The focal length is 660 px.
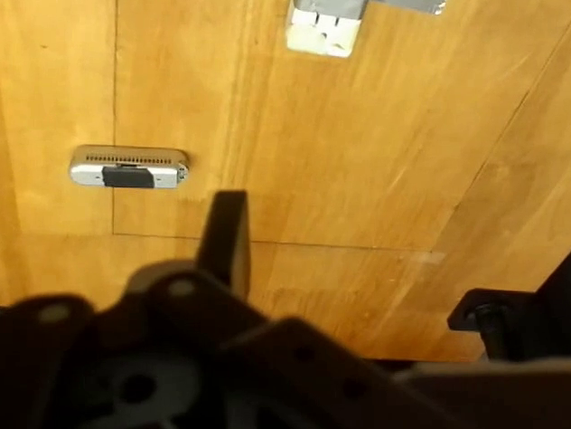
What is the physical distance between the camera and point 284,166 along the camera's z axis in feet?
1.825

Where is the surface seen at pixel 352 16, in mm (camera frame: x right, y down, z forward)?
(42, -124, 409)

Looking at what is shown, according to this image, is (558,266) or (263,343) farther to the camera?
(558,266)

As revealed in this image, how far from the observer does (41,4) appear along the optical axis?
0.429 meters

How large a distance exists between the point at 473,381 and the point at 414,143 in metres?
0.461

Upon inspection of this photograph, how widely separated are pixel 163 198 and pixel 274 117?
0.438 feet

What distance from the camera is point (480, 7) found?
43.8 cm

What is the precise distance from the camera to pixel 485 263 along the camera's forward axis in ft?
2.222

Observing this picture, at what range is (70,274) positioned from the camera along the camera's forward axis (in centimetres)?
66.3

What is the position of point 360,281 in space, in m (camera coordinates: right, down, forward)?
(0.079, 0.070, 0.695)

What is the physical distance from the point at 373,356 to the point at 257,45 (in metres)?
0.490

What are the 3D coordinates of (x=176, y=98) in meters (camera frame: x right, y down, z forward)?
(-0.080, -0.086, 0.493)

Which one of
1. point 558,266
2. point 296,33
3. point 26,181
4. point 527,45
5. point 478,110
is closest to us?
point 296,33

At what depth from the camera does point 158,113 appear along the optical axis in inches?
19.91

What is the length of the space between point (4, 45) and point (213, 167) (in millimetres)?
179

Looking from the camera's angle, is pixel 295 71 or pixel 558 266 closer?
pixel 295 71

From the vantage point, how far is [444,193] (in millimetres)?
587

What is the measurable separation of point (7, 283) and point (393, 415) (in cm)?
66.4

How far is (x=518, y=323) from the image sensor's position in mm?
748

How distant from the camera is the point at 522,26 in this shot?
45.0cm

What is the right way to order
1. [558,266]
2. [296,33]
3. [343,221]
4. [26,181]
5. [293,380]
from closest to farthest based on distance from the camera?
1. [293,380]
2. [296,33]
3. [26,181]
4. [343,221]
5. [558,266]

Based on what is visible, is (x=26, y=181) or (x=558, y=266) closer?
(x=26, y=181)

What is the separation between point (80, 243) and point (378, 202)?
0.906 ft
